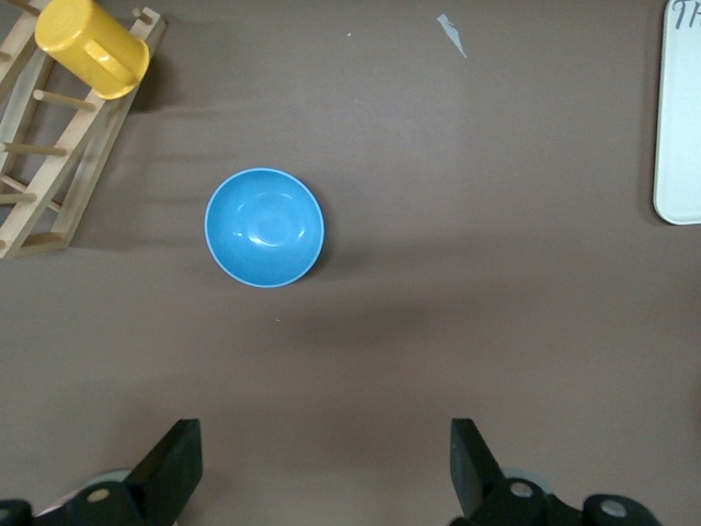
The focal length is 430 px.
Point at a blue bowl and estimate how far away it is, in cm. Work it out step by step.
Pixel: (263, 227)
Opposite edges: (204, 227), (324, 227)
Apparent size = 324 - 204 = 120 px
Physical size ≈ 13.5 cm
Depth = focal length * physical size / apparent size = 430 * 13.5 / 120 = 48.4 cm
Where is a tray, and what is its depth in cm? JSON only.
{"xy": [681, 119], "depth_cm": 48.3}
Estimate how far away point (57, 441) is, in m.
0.594
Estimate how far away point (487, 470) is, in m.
0.115
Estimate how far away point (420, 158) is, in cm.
50.3
